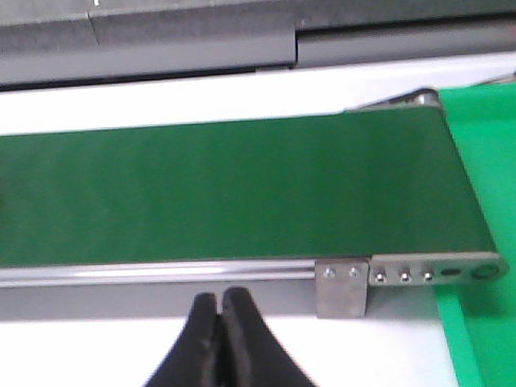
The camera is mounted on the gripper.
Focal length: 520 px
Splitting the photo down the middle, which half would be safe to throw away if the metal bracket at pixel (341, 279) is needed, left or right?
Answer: left
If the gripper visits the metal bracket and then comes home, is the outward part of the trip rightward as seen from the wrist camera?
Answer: yes
